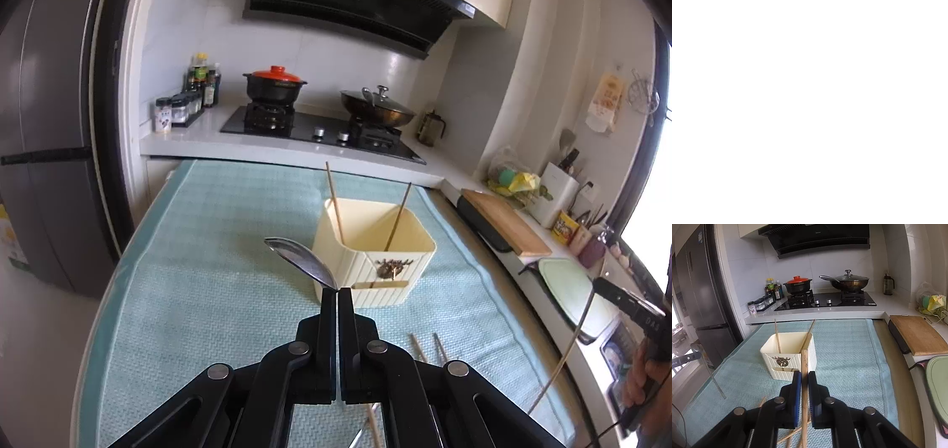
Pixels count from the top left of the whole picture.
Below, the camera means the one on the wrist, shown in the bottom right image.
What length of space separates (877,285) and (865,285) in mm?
385

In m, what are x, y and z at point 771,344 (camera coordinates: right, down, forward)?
(-0.140, 0.032, 0.464)

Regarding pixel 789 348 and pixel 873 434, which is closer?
pixel 873 434

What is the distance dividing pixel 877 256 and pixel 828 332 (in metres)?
0.973

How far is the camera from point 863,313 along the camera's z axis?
2.419 feet

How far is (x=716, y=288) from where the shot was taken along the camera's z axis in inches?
31.98

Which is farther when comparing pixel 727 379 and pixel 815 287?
pixel 815 287

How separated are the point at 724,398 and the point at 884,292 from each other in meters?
1.371

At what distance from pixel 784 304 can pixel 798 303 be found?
5.29 inches

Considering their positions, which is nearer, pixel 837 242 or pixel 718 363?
pixel 837 242

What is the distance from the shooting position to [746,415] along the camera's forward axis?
0.057m

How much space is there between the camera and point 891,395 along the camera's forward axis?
1.030ft

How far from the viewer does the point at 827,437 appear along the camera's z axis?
0.823 ft

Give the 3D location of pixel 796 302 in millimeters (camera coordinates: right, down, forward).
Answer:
(-109, -278, 1062)

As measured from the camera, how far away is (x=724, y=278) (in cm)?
74.9

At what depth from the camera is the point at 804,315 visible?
0.843 m

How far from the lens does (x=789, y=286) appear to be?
3.339 feet
